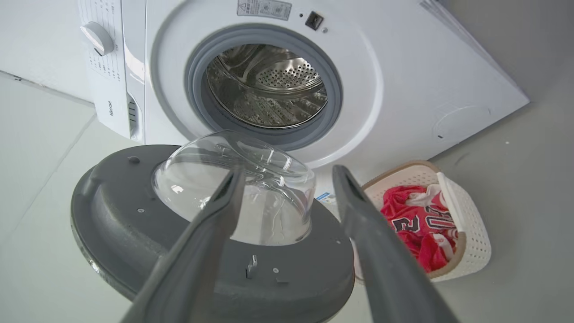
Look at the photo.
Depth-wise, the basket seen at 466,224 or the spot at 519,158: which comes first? The basket seen at 466,224.
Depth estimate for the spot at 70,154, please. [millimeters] 1066 millimeters.
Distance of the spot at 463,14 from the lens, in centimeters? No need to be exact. 66 centimeters.
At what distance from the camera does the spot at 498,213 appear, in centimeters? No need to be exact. 44 centimeters.
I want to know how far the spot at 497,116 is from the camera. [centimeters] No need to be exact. 45 centimeters.
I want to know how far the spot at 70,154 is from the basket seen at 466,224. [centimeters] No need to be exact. 155 centimeters.
